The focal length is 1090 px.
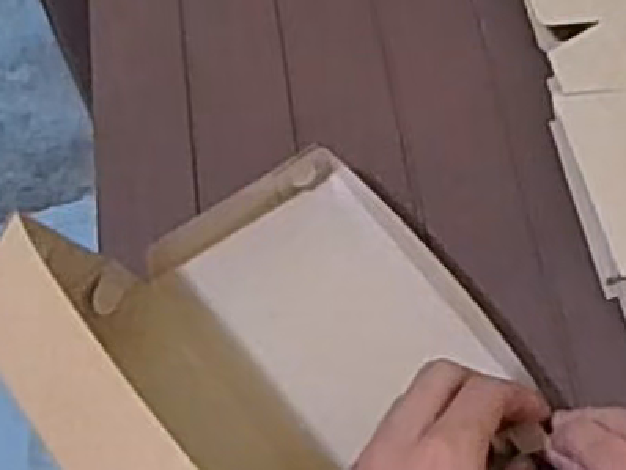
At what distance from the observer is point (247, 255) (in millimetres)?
545

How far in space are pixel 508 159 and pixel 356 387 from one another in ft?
0.497

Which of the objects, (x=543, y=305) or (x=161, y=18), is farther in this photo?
(x=161, y=18)

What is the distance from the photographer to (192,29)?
0.641 meters

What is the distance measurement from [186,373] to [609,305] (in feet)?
0.675

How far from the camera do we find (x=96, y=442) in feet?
1.328

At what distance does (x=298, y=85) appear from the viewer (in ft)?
2.011

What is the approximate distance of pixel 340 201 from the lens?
0.545 meters

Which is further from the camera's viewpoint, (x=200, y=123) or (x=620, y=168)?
(x=200, y=123)

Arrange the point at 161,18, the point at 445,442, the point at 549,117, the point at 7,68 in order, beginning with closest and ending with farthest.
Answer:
1. the point at 445,442
2. the point at 549,117
3. the point at 161,18
4. the point at 7,68

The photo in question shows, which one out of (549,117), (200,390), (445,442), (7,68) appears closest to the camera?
(445,442)

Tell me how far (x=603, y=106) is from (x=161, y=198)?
0.234 metres

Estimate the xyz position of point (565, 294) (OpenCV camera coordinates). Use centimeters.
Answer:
(12.4, 2.9, 52.7)

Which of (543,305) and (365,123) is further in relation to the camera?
(365,123)

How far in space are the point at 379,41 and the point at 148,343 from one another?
0.725ft

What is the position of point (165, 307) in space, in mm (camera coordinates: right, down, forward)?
(-71, 35, 534)

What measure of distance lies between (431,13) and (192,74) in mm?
141

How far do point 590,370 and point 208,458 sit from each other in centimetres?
18.3

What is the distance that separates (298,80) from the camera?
2.016 ft

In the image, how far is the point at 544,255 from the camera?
540 millimetres

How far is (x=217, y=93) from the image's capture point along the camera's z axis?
0.616 m

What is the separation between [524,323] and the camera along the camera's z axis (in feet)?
1.715

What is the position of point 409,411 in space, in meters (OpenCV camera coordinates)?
(0.038, 0.069, 0.426)
